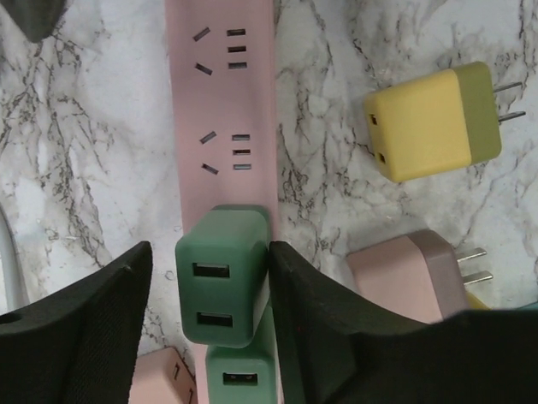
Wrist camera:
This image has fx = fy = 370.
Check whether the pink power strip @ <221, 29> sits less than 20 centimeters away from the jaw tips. Yes
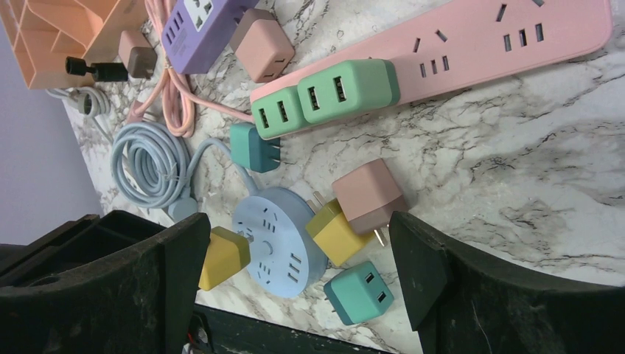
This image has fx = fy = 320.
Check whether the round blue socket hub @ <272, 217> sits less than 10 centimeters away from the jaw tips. No
